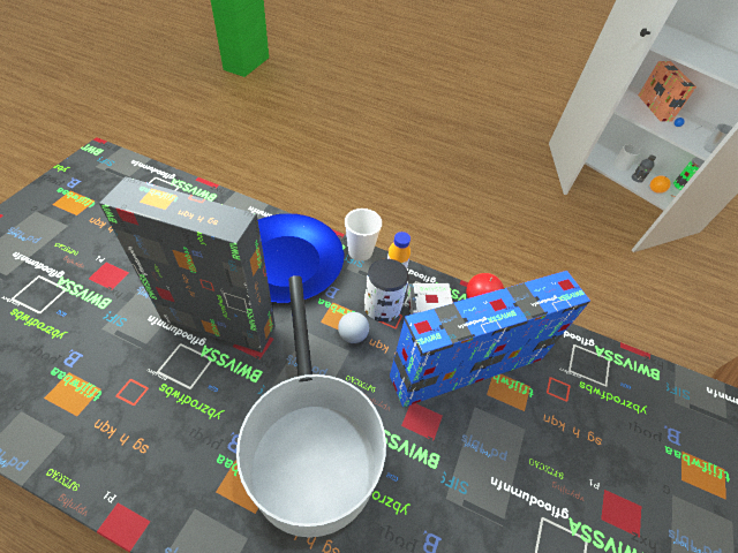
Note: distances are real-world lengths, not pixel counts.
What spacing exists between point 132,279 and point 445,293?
2.022 ft

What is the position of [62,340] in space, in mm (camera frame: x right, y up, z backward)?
(-540, -113, -796)

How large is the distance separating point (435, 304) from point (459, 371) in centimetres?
17.5

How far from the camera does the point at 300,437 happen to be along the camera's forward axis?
0.723 meters

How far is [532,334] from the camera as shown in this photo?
715 millimetres

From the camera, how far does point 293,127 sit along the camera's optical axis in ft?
7.551

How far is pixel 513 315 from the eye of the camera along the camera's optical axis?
2.173ft

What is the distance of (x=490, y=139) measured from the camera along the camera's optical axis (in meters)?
2.370

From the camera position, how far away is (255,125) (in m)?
2.288

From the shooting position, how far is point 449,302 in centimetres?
87.8

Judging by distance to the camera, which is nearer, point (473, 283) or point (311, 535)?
point (311, 535)

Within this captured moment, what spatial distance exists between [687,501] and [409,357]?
0.504 metres

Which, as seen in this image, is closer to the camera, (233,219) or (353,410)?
(233,219)

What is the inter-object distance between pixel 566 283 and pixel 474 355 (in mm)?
184

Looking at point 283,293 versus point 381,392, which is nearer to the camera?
point 381,392

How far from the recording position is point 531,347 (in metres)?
0.764

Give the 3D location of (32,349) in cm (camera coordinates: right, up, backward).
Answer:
(-58.1, -12.7, -78.1)
